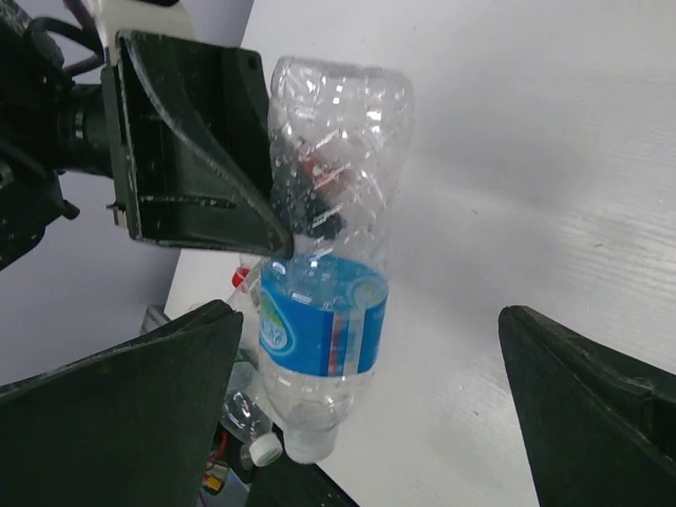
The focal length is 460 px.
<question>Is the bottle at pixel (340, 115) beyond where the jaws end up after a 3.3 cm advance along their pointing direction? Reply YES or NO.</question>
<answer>YES</answer>
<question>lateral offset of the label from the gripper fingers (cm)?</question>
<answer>left 2.4 cm</answer>
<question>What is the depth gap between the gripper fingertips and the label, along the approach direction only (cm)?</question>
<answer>2.1 cm</answer>
